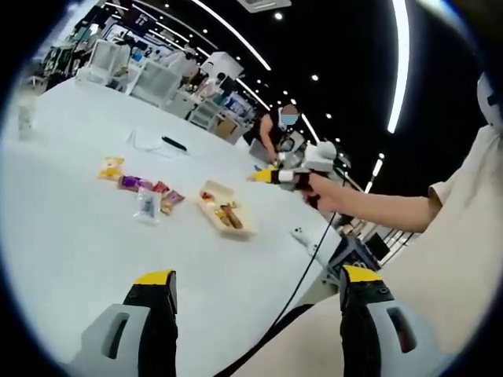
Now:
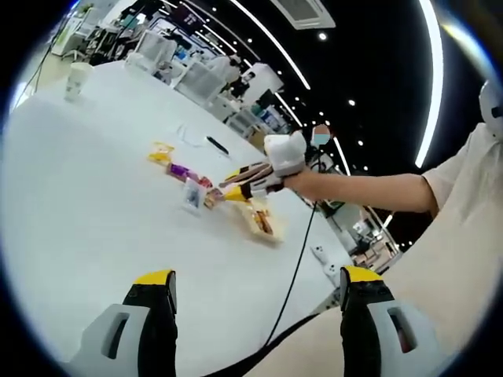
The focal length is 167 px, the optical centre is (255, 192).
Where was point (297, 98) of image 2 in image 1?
[259, 81]
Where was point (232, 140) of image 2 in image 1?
[192, 136]
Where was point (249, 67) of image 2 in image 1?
[207, 58]
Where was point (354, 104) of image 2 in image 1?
[317, 78]
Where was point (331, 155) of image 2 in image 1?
[301, 131]
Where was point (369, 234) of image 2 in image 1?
hidden
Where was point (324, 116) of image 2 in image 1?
[288, 95]
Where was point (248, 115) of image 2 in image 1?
[210, 105]
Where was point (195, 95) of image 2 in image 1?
[152, 96]
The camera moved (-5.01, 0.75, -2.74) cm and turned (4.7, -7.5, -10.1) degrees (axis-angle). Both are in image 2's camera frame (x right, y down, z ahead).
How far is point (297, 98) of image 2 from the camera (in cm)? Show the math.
Same point in image 1: (259, 81)
Lens distortion: too large to triangulate
Depth ≈ 497.7 cm
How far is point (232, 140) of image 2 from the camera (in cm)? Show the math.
Same point in image 1: (192, 136)
Lens distortion: too large to triangulate
Depth ≈ 95.4 cm
